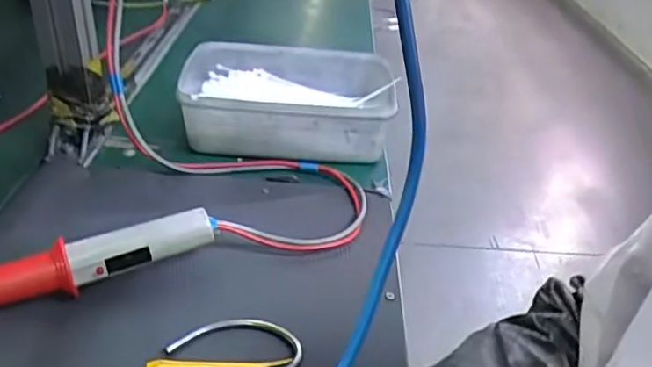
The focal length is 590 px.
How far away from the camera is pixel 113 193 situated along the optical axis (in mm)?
542

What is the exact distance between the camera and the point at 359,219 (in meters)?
0.52

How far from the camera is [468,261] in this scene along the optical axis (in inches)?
64.47

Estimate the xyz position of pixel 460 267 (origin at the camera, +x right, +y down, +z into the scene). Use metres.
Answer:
(0.373, 0.232, 1.629)

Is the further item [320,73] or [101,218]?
[320,73]

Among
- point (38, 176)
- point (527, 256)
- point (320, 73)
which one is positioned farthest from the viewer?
point (527, 256)

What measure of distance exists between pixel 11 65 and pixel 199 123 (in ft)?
0.62

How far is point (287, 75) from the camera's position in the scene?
2.317ft

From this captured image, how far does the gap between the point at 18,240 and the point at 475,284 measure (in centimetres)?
132.1

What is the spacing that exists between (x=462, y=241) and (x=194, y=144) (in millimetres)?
1946

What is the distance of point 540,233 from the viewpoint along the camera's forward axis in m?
1.76

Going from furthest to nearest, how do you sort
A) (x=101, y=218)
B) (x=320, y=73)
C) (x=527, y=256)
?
1. (x=527, y=256)
2. (x=320, y=73)
3. (x=101, y=218)

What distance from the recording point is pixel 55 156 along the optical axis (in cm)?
58.2

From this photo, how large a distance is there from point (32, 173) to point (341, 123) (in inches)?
11.90

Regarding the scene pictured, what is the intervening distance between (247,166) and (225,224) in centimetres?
13.5

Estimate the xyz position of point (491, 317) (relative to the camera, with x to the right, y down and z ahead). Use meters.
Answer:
(0.433, 0.350, 1.541)

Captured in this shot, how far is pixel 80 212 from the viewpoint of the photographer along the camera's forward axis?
0.52 m

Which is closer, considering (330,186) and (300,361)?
(300,361)

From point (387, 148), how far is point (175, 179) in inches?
8.50

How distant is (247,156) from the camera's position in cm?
61.5

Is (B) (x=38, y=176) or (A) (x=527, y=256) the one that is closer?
(B) (x=38, y=176)

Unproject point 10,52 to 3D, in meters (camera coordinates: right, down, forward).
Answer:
(-0.303, -0.126, 0.566)

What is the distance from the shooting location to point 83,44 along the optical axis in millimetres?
562
